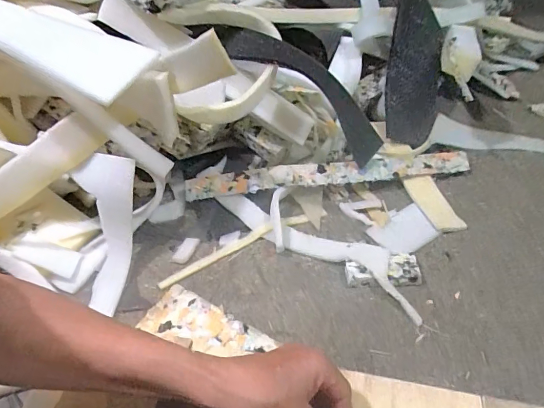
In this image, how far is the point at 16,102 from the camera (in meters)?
0.582

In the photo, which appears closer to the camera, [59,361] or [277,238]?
[59,361]

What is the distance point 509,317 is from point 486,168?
1.083 ft

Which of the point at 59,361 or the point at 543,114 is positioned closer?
the point at 59,361

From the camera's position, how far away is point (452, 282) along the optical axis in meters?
0.554

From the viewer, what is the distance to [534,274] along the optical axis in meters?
0.564

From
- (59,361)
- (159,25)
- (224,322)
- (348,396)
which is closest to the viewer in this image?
(59,361)

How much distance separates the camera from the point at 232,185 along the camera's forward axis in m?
0.671

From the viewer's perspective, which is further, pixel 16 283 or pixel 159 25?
pixel 159 25

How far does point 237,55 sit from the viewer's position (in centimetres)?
66.5

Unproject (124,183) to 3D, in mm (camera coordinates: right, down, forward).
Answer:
(-207, -29, 556)

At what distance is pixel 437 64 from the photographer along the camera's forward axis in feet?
2.663

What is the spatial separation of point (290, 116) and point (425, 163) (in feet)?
0.860

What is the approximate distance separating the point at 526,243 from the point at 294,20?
56.3 cm

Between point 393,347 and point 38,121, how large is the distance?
631 millimetres

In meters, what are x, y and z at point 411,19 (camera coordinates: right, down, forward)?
(0.289, -0.383, 0.819)

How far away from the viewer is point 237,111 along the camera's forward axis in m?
0.596

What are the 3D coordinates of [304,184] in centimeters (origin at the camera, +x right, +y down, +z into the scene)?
(5.4, -3.3, 66.3)

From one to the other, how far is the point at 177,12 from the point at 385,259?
47.6cm

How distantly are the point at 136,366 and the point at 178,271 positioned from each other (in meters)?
0.297

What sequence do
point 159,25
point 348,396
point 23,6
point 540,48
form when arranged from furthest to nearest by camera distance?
point 540,48, point 159,25, point 23,6, point 348,396

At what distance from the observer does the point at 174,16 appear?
592mm

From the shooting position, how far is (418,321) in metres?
0.515
